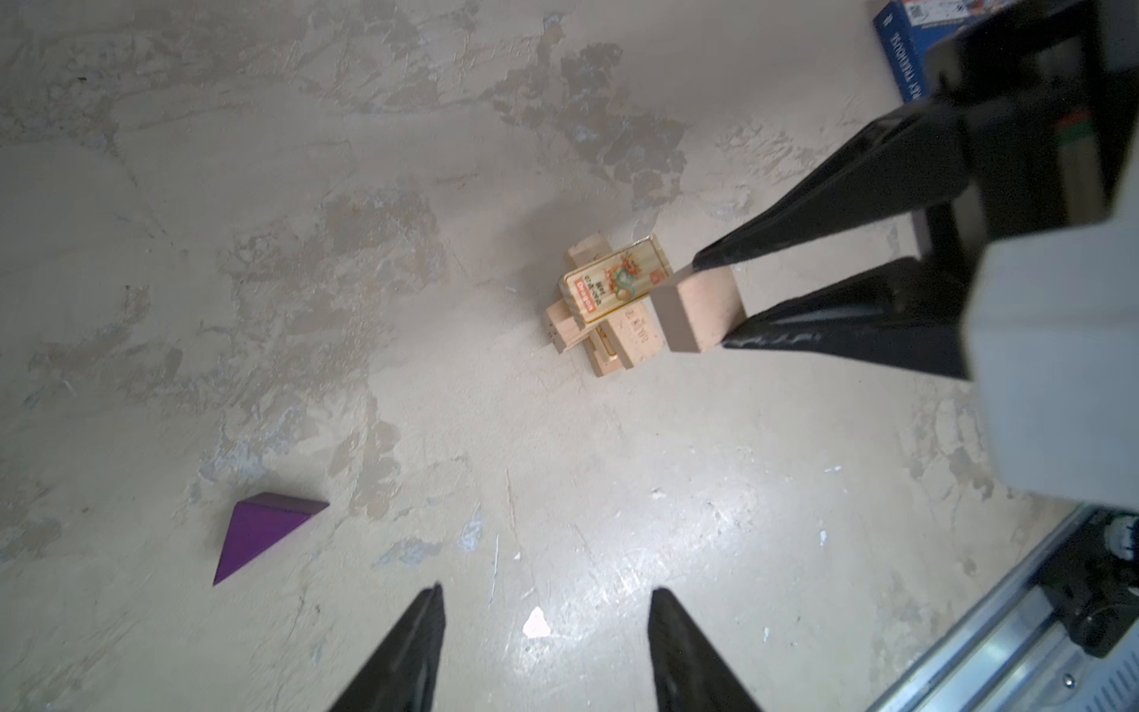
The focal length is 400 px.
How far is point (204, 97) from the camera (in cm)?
28.4
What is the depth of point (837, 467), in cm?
31.8
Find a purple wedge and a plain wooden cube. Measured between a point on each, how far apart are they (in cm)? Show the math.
Purple wedge: pixel (264, 536), depth ≈ 22.2 cm
Plain wooden cube: pixel (699, 312), depth ≈ 15.9 cm
Offset in the image plane ≈ 24.4 cm
Depth offset = 22.2 − 15.9 = 6.3 cm
Distance = √(offset in the image plane² + depth offset²) = √(24.4² + 6.3²) = 25.2 cm
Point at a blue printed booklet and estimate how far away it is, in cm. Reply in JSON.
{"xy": [906, 49], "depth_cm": 38.2}
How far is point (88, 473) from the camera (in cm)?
23.7
